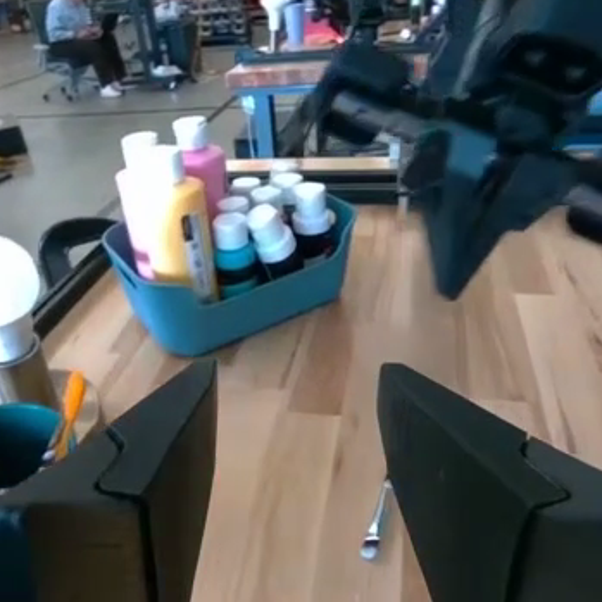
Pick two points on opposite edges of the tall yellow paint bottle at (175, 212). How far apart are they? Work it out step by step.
Real size ~ 10.2 cm
Edges: (167, 146), (184, 284)
Size in the image = sqrt((184 - 167)**2 + (284 - 146)**2) = 139 px
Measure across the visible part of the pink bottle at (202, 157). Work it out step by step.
Real size ~ 7.3 cm
Edges: (183, 118), (222, 197)
Size in the image = sqrt((222 - 183)**2 + (197 - 118)**2) = 88 px
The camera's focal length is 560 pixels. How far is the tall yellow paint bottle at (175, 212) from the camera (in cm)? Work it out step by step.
Distance = focal length * real size / size in the image = 560 * 10.2 / 139 = 41.1 cm
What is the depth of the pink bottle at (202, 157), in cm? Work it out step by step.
Distance = focal length * real size / size in the image = 560 * 7.3 / 88 = 46.5 cm
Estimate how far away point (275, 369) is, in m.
0.437
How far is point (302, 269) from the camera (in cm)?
46.4
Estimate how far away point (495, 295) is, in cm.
49.4
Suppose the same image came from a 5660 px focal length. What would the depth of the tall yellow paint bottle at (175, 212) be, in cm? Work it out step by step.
Distance = focal length * real size / size in the image = 5660 * 10.2 / 139 = 415.3 cm
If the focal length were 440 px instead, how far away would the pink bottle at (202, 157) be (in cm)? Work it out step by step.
Distance = focal length * real size / size in the image = 440 * 7.3 / 88 = 36.5 cm
